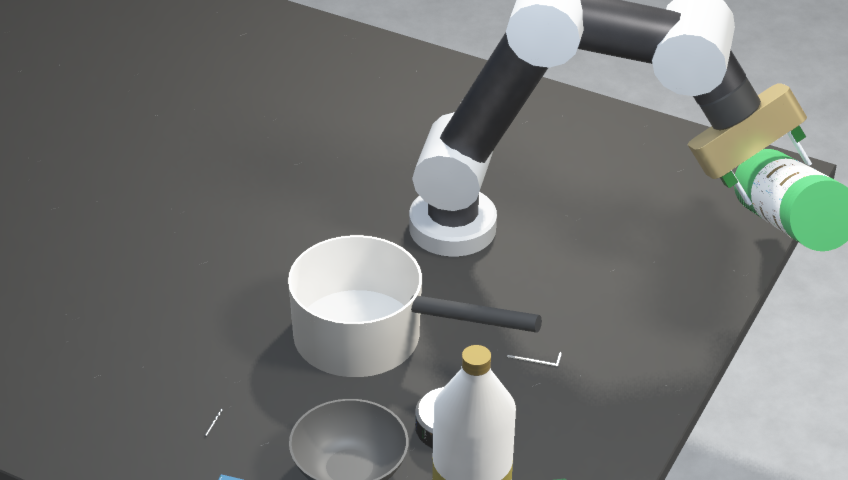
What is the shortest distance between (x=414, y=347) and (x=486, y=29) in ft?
5.891

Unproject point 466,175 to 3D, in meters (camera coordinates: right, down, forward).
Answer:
(0.056, -0.085, 2.369)

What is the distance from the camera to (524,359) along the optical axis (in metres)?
2.302

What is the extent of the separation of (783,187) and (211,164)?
33.63 inches

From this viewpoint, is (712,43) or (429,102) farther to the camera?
(429,102)

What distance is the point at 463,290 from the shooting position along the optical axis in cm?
240.6

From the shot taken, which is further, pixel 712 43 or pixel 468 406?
pixel 712 43

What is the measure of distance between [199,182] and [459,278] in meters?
0.425

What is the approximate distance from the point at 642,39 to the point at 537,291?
0.386 m

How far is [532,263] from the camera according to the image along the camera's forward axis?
2449 millimetres

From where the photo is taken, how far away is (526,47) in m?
2.218

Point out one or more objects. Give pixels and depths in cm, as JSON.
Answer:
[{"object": "pot", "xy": [370, 294], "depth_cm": 239.2}]

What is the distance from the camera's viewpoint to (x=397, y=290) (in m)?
2.372

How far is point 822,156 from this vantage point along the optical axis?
11.976 feet

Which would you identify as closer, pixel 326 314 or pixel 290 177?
pixel 326 314

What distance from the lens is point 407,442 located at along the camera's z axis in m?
2.127

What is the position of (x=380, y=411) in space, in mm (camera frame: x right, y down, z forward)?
(-53, 208, 2173)

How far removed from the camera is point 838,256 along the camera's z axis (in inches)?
134.31
